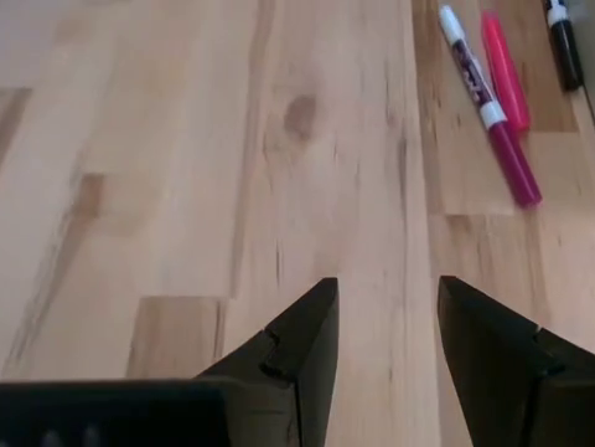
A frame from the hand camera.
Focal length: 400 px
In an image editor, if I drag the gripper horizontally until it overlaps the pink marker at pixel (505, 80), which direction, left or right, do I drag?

right

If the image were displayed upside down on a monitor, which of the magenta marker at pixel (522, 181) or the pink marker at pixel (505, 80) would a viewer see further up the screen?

the magenta marker

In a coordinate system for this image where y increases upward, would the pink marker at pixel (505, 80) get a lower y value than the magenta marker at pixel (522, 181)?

no

